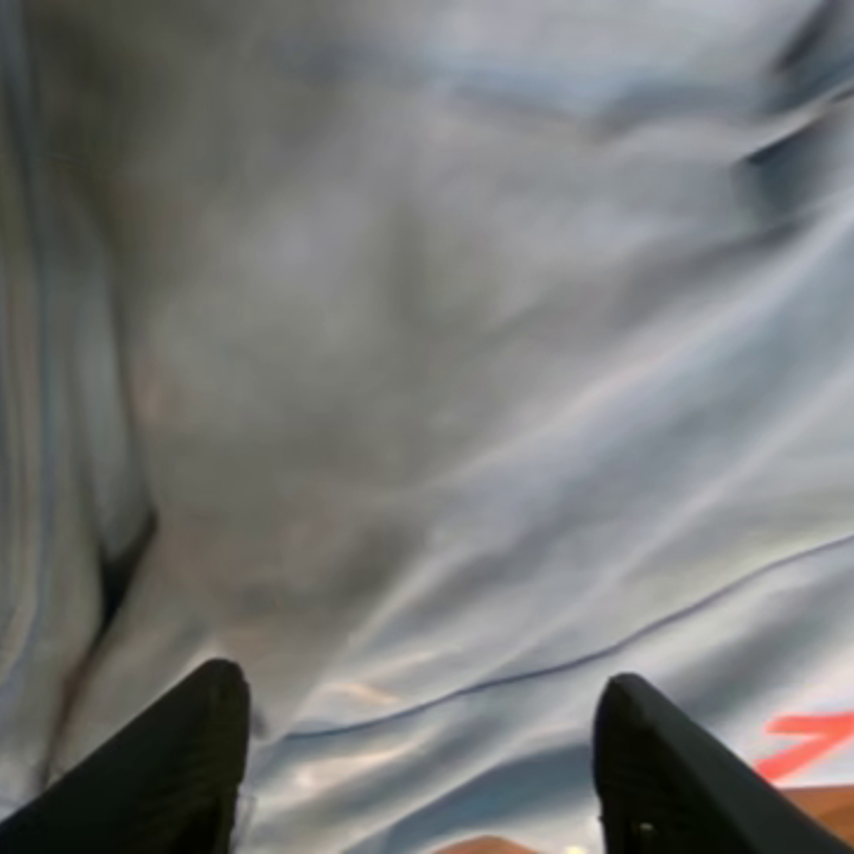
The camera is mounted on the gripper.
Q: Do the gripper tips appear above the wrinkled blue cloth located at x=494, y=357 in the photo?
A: no
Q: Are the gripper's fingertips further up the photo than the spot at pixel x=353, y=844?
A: yes
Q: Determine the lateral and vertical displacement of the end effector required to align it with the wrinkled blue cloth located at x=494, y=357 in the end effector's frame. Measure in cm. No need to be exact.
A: 1 centimeter to the right / 2 centimeters up
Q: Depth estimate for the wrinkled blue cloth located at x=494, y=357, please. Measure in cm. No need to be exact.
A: about 15 centimeters
